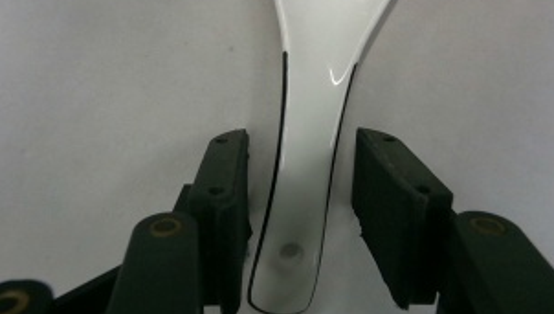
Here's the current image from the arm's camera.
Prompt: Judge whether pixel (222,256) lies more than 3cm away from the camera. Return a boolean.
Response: true

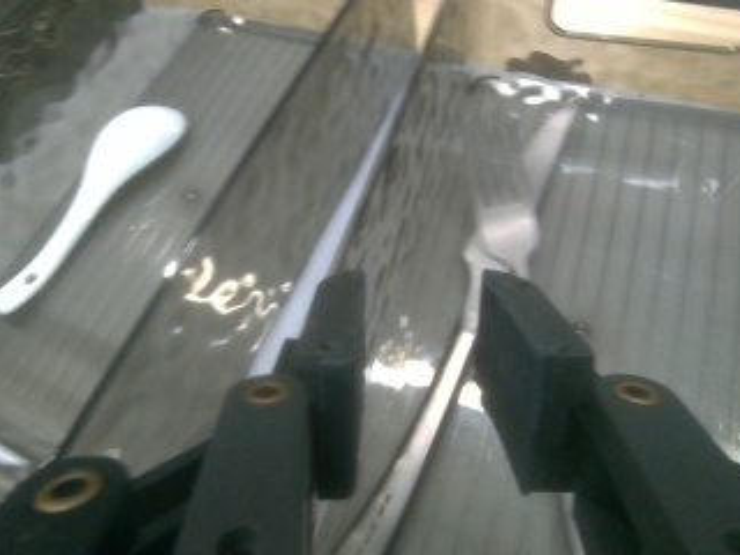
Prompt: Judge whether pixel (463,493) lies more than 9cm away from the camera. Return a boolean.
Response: true

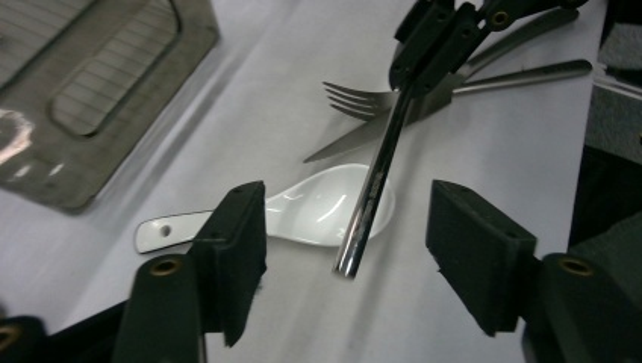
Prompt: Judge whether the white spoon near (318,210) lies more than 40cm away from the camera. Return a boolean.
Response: false

